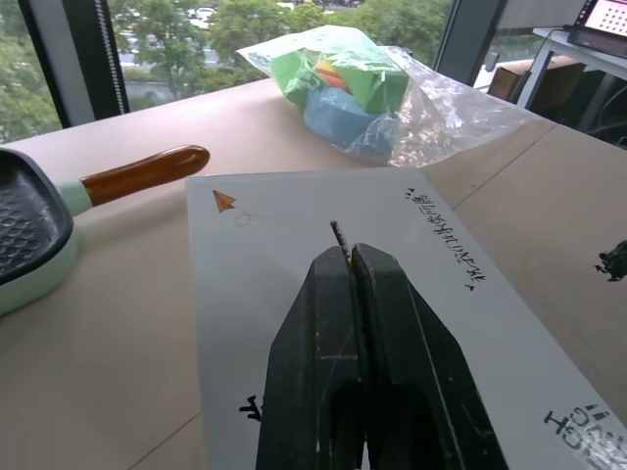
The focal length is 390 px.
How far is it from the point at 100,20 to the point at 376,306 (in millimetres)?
749

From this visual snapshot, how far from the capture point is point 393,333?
0.07 metres

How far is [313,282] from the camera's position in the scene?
2.99 inches

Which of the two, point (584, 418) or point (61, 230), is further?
point (61, 230)

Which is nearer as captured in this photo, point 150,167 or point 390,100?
point 150,167

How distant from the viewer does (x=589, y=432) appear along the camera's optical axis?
10.5 centimetres

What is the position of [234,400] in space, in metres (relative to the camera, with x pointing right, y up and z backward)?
(-0.020, -0.040, -0.094)

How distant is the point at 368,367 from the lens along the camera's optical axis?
63 mm

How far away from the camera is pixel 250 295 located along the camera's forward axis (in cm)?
11.8

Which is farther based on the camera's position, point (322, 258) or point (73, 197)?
point (73, 197)

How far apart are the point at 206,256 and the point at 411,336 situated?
8.6 centimetres

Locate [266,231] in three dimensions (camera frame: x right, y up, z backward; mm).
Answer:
(-18, 2, -139)

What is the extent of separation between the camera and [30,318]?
0.25 metres

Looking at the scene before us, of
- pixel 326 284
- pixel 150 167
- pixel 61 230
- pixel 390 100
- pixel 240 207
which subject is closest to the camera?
pixel 326 284

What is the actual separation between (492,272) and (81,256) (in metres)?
0.29

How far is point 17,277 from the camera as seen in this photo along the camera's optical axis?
0.24 m

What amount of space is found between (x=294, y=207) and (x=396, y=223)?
43 millimetres

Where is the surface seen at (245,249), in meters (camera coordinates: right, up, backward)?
(-0.024, -0.004, -0.133)

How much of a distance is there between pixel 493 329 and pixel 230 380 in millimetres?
89

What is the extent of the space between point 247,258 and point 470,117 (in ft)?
1.84

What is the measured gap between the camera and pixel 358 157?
47.6 centimetres

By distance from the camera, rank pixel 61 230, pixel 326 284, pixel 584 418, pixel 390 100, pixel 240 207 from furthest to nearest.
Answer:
pixel 390 100
pixel 61 230
pixel 240 207
pixel 584 418
pixel 326 284

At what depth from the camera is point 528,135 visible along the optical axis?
59.6 centimetres
